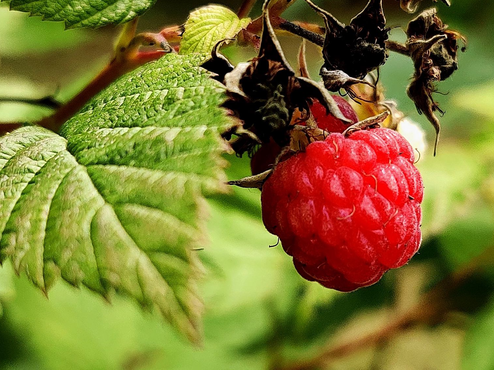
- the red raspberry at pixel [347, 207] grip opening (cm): 1.8
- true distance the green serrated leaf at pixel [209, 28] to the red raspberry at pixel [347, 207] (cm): 2.7
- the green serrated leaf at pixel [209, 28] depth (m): 0.099
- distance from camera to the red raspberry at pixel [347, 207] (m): 0.096
